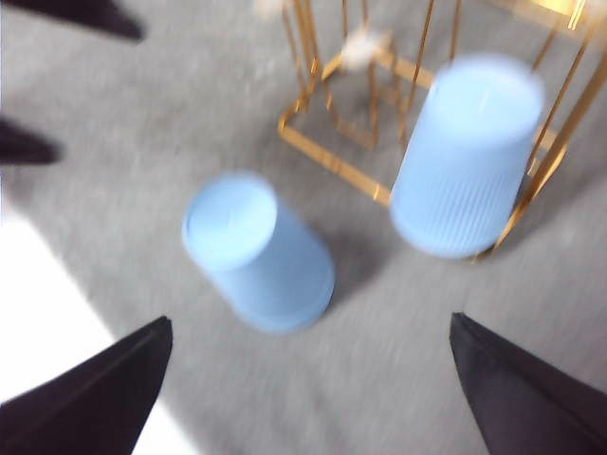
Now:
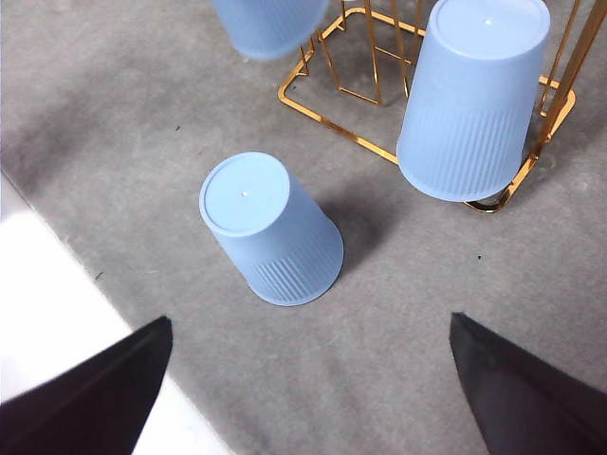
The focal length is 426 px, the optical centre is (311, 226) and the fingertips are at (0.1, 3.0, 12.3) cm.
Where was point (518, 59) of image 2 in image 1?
[511, 139]
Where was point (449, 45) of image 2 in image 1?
[446, 120]
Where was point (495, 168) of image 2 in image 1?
[484, 226]
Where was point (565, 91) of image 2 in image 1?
[559, 147]
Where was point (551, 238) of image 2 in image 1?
[534, 286]
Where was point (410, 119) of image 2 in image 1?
[405, 176]
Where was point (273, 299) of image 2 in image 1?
[262, 327]
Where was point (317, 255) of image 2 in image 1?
[306, 286]
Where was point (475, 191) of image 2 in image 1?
[465, 244]
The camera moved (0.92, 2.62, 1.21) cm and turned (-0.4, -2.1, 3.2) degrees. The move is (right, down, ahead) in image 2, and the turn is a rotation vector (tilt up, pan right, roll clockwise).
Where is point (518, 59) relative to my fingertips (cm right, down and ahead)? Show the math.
In image 1: (511, 139)
Lens distortion: small
Without the rotation = (511, 139) rotated by (0.4, 2.1, -3.2) degrees = (525, 123)
Disparity in y = 123 - 59 = 64 px
Pixels from centre = 123 - 226 = -103 px
Depth = (focal length · move down - pixels from centre · move ahead) / disparity = (426 · 2.62 - (-103) · 1.21) / 64 = (1116.12 - (-124.63)) / 64 = 1240.75 / 64 = 19.4 cm
Right of the camera ≈ 9.3 cm
Down from the camera ≈ -7.5 cm
Offset = (right, down, depth) - fingertips = (9.3, -7.5, 19.4) - (0.1, 3.0, 12.3) = (9.2, -10.5, 7.1) cm
Would the fingertips close on that exact spot? no
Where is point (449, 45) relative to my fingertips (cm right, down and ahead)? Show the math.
In image 1: (446, 120)
Lens distortion: small
Without the rotation = (446, 120) rotated by (0.4, 2.1, -3.2) degrees = (457, 108)
Disparity in y = 108 - 45 = 63 px
Pixels from centre = 108 - 226 = -118 px
Depth = (focal length · move down - pixels from centre · move ahead) / disparity = (426 · 2.62 - (-118) · 1.21) / 63 = (1116.12 - (-142.78)) / 63 = 1258.9 / 63 = 20.0 cm
Right of the camera = (x - centre x) · depth / focal length = (449 - 311) · 20.0 / 426 = 6.5 cm
Down from the camera = (y - centre y) · depth / focal length = (45 - 226) · 20.0 / 426 = -8.5 cm
Offset = (right, down, depth) - fingertips = (6.5, -8.5, 20.0) - (0.1, 3.0, 12.3) = (6.4, -11.5, 7.7) cm
Would the fingertips close on that exact spot? no
